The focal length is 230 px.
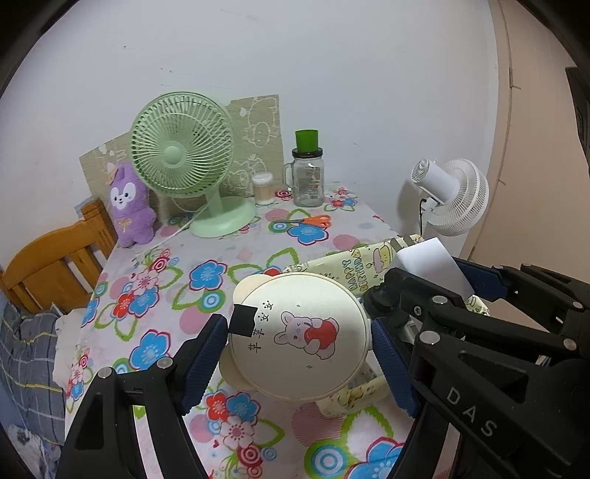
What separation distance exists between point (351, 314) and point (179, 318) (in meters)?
0.304

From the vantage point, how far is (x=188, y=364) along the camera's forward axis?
71 mm

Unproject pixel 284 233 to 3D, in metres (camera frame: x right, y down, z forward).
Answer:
(-0.027, -0.050, 0.470)

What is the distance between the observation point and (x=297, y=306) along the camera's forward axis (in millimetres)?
118

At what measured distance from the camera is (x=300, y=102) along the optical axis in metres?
0.502

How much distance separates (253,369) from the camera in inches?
3.82

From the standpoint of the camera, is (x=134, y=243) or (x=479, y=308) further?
(x=134, y=243)

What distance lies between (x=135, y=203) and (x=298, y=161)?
410 millimetres

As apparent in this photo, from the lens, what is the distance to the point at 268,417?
20.7 cm

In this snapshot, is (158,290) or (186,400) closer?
(186,400)

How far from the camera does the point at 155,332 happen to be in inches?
11.65

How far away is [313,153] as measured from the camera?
1.534 feet

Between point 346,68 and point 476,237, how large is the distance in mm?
1102

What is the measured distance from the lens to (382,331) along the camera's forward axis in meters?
0.095

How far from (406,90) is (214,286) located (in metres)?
0.791

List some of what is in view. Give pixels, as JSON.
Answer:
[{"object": "round cream mirror", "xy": [301, 335]}]

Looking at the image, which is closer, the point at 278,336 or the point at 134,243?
the point at 278,336

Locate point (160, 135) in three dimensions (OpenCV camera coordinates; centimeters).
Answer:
(-23.0, -20.5, 28.9)
